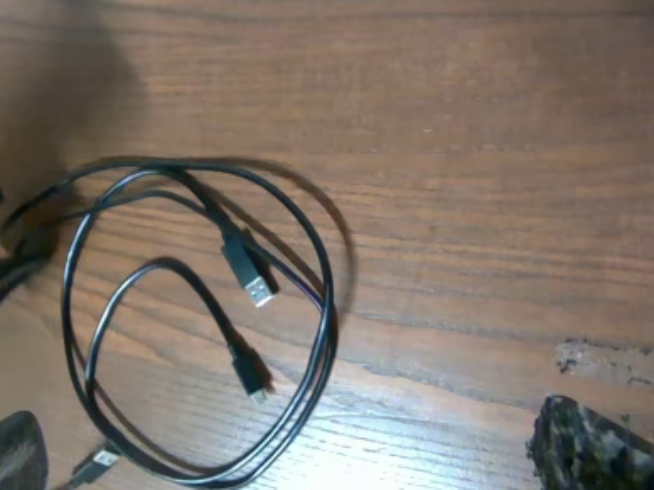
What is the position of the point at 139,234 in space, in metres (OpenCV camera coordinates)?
(-0.116, -0.006, 0.329)

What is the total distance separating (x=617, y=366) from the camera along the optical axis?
245 millimetres

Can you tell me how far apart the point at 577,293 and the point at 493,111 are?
9.1 cm

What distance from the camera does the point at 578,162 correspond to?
0.830 ft

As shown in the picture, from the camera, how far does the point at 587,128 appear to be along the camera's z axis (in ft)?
0.828

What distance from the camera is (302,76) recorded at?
29.7cm

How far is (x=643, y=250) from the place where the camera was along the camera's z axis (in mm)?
244

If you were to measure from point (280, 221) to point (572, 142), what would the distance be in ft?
0.473

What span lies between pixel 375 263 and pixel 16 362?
26.5cm

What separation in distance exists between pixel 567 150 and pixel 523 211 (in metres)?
0.032

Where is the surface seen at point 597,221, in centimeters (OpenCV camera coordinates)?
(11.7, -1.0, 25.0)

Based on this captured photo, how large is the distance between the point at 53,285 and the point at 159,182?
10.8cm

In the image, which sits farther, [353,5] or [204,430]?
[204,430]

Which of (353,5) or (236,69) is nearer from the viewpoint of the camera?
(353,5)

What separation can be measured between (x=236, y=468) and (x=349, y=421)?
0.074 m

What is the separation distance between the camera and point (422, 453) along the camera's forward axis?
0.885 ft

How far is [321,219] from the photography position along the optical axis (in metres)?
0.291

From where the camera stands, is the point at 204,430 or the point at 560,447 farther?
the point at 204,430

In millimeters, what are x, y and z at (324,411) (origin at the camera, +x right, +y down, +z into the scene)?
(-2, 88, 287)

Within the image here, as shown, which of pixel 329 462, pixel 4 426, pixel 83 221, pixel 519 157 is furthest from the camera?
pixel 83 221

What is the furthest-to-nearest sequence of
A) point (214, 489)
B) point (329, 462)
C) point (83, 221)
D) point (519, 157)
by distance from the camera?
point (83, 221) > point (214, 489) > point (329, 462) > point (519, 157)

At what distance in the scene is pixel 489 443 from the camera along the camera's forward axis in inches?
10.24

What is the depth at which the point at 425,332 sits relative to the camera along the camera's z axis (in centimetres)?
27.1
